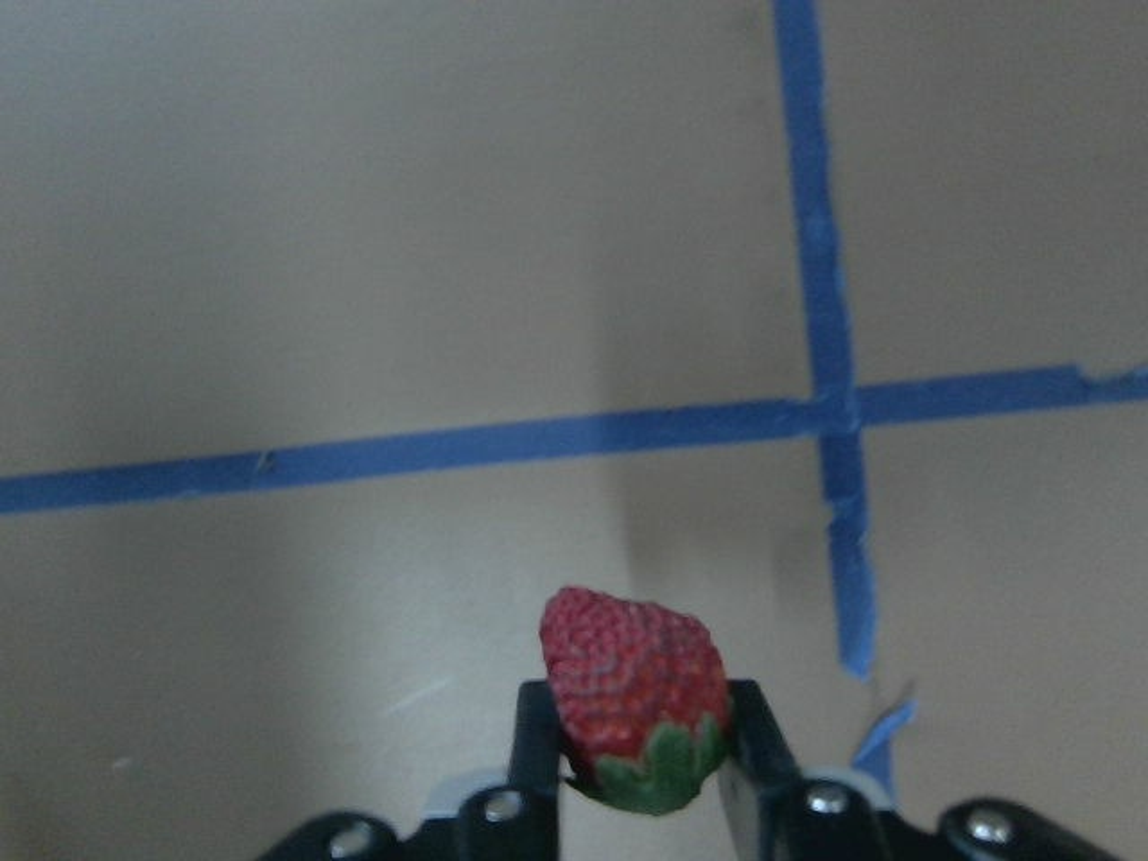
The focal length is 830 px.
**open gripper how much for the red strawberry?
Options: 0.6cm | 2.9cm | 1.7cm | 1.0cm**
2.9cm

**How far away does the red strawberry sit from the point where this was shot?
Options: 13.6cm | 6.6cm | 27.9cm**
13.6cm

